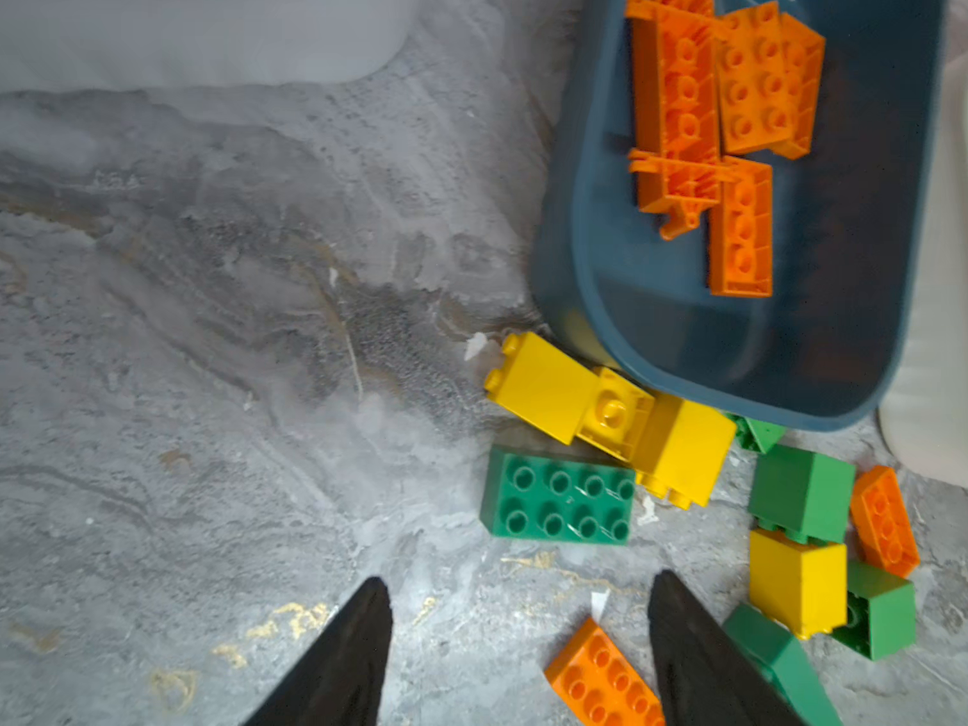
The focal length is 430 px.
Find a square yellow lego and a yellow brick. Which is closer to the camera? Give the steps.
Square yellow lego: pixel (797, 575), depth ~ 21.5 cm
Yellow brick: pixel (687, 436), depth ~ 19.0 cm
Compare the depths: 19.0 < 21.5
Answer: yellow brick
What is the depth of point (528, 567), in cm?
19.7
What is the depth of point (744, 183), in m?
0.224
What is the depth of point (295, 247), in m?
0.164
